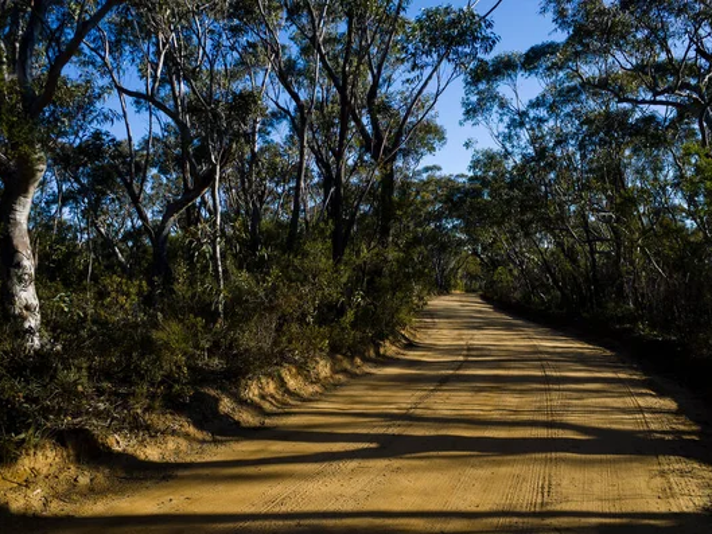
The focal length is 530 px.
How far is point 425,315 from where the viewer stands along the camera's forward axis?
27717 millimetres

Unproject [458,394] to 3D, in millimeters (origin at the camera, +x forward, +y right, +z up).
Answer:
(8047, 1557, -1950)

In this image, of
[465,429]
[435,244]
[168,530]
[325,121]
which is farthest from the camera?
[435,244]

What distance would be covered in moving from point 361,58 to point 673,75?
336 inches

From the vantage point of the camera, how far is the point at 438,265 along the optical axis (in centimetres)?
6073

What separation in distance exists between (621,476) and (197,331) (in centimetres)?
500

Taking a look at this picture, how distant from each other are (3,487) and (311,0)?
12.8 meters

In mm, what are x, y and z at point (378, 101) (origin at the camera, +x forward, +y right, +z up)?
(15000, 648, 4717)

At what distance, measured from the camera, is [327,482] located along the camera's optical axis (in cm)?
456

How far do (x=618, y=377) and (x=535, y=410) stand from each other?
12.9ft

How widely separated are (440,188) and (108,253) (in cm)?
2367

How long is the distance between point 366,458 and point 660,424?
3952 mm

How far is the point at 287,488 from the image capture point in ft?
14.5

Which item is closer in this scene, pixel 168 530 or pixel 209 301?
pixel 168 530

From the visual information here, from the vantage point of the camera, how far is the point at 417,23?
1181 centimetres

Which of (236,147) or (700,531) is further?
(236,147)

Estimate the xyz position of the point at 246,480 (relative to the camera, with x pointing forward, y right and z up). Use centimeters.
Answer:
(462, -96, -189)

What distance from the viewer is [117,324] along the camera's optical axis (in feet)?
18.5

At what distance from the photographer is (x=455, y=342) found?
15638 mm

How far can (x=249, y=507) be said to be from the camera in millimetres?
4051

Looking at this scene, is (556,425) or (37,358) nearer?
(37,358)

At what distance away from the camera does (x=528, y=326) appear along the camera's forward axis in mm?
23874

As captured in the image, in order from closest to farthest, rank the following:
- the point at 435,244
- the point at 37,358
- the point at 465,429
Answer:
1. the point at 37,358
2. the point at 465,429
3. the point at 435,244
